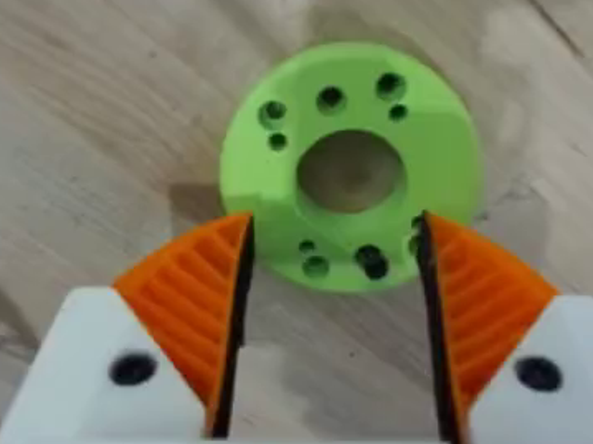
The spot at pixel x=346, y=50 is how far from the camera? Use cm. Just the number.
18.7
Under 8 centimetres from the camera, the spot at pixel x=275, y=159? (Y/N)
N
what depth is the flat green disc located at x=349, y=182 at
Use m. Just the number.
0.218
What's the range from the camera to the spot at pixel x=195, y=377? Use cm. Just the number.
14.7
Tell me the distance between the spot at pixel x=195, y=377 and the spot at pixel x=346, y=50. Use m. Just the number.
0.107
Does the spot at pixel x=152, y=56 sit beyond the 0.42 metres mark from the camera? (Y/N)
N
